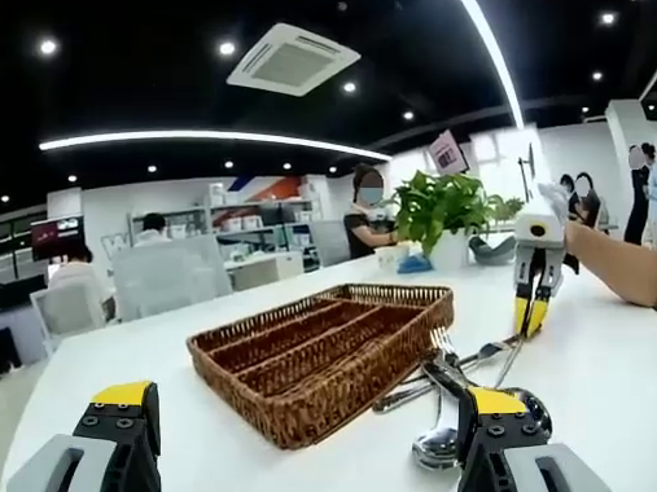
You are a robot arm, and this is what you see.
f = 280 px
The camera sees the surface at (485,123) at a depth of 387 cm.
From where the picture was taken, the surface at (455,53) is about 219 cm away.
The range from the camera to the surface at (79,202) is 279 cm.
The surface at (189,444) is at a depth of 18 cm.
